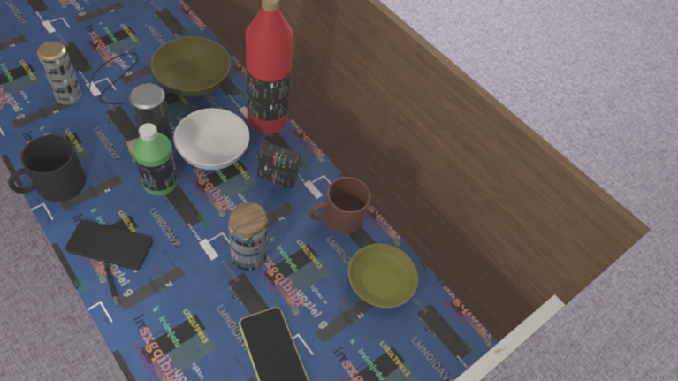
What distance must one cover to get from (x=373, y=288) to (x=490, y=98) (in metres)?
0.413

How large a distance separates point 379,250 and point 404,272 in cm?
6.0

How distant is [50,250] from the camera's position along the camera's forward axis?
163.9cm

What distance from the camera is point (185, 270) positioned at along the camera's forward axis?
0.997m

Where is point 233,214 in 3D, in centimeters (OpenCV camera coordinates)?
(-17.3, 3.9, 91.9)

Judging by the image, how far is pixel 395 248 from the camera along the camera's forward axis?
1.046 metres

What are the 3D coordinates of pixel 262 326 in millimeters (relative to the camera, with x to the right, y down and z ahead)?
(-130, 231, 948)

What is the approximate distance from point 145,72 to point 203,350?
0.668 meters

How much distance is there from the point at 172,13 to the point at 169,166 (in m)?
0.538

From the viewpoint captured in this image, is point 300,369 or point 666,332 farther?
point 666,332

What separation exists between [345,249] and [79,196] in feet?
1.694

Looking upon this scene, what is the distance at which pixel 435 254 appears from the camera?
56.88 inches

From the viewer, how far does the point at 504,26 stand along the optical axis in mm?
2504

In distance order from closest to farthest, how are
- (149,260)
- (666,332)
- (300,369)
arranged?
1. (300,369)
2. (149,260)
3. (666,332)

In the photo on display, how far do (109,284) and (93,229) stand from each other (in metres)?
0.117

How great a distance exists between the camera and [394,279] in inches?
40.73

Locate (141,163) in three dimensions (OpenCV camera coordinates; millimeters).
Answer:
(-355, -49, 999)

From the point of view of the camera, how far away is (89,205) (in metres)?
1.048

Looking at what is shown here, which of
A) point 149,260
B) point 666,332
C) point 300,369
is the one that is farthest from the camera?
point 666,332

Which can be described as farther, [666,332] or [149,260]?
[666,332]

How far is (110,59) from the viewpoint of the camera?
4.150 feet

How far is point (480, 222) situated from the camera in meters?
1.235

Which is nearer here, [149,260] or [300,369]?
[300,369]
